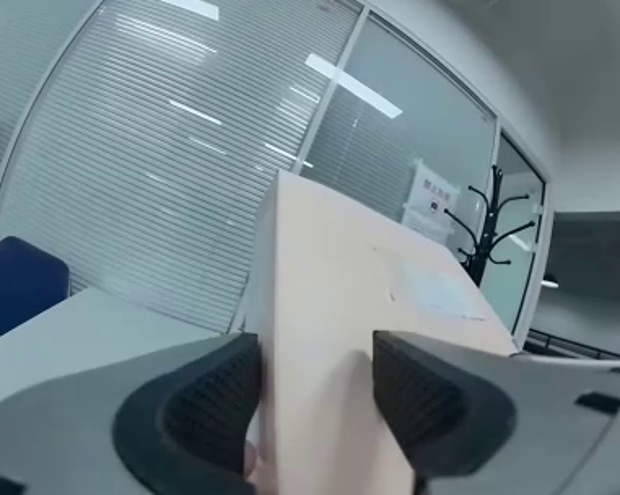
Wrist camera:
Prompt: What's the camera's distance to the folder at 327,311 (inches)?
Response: 4.6 in

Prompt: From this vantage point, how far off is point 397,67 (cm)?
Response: 96.8 cm

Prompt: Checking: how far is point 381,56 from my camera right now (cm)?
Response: 93.6 cm

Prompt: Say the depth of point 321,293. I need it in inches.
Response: 4.8 in

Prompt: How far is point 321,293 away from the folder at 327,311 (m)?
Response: 0.009 m

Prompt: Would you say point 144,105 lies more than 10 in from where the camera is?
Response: Yes

